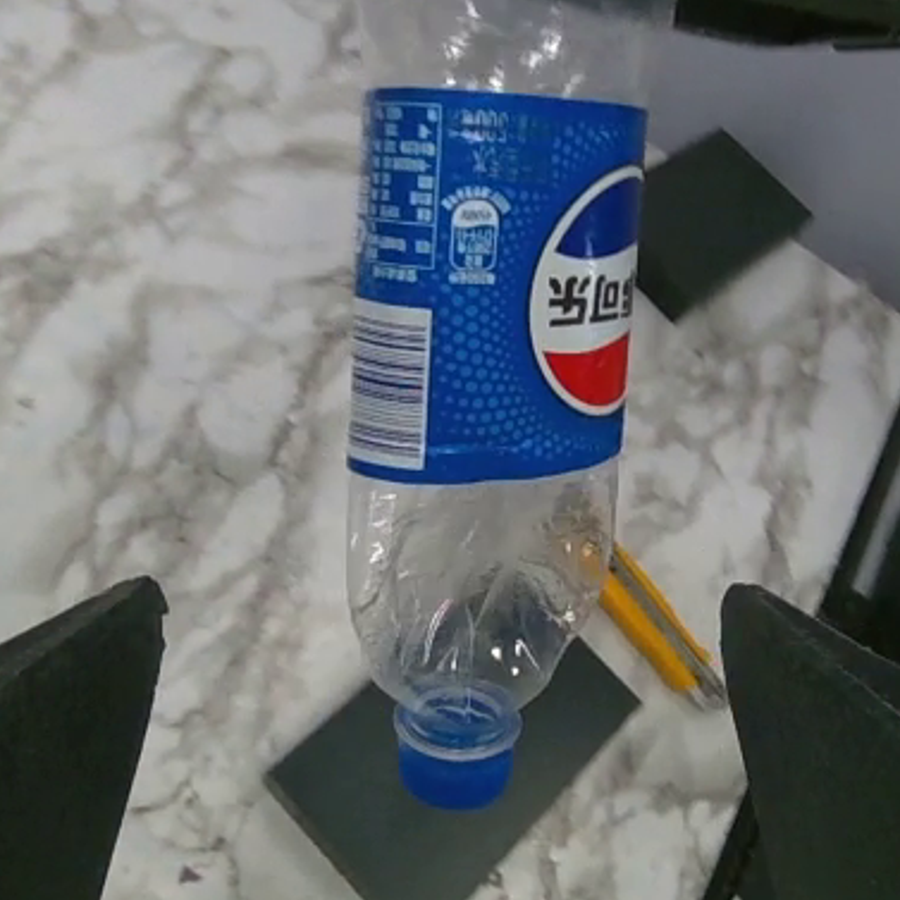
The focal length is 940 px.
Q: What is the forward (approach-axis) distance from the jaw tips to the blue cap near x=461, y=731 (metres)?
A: 0.019 m.
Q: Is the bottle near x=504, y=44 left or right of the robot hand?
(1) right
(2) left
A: (1)
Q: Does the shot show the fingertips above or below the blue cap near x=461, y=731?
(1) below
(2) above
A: (2)
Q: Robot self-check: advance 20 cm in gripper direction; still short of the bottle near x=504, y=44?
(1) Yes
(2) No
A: (2)
